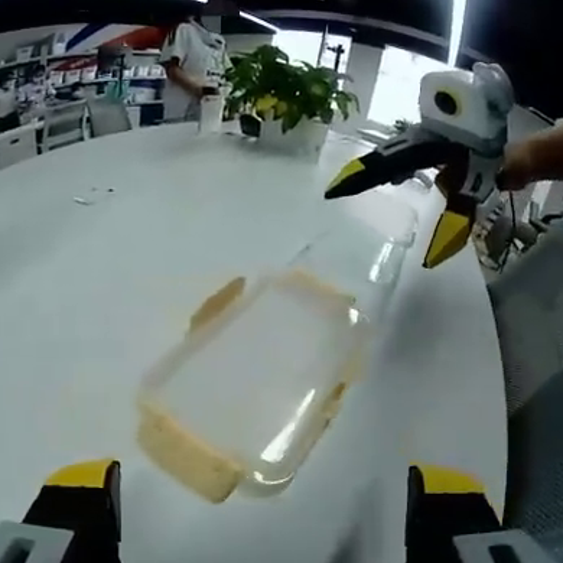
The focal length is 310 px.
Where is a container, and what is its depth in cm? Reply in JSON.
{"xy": [240, 400], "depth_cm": 19.1}
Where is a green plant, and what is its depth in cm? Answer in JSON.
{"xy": [276, 90], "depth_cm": 63.6}
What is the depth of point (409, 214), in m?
0.556
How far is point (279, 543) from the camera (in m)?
0.129
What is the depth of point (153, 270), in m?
0.277
